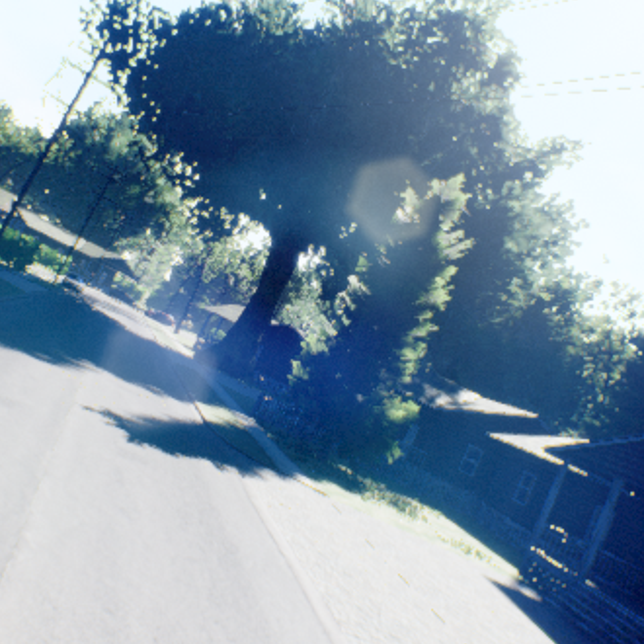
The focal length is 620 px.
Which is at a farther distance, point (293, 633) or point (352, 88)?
point (352, 88)

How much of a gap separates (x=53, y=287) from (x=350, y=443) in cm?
3498

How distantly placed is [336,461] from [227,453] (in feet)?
41.8

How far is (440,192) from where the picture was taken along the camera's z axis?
92.0 ft

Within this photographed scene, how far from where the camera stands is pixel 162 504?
1076 cm

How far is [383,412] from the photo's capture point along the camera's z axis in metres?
27.0

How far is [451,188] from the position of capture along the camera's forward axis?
1127 inches

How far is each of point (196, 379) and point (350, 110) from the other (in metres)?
21.9

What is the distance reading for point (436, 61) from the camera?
5747 centimetres

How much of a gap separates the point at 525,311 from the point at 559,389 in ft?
27.2

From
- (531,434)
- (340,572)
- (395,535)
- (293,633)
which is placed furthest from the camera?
(531,434)

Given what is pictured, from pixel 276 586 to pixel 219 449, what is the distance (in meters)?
8.71

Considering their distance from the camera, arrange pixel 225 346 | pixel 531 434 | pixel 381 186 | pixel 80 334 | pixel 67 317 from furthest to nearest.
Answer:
pixel 225 346 → pixel 381 186 → pixel 531 434 → pixel 67 317 → pixel 80 334

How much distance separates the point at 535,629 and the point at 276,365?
48.6 meters

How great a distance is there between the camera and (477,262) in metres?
56.3

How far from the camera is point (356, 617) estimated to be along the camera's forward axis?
10.1 m

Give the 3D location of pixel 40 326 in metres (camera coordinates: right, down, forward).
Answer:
(-11.39, 0.13, 24.67)

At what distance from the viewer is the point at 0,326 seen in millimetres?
20143

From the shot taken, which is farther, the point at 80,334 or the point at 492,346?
the point at 492,346

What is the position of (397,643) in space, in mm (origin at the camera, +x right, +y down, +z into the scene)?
(1108, 4809, 9930)

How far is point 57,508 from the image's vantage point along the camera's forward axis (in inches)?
330

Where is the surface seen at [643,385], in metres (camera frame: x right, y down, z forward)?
(26.38, 4.99, 53.58)

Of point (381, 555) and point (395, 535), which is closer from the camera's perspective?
point (381, 555)
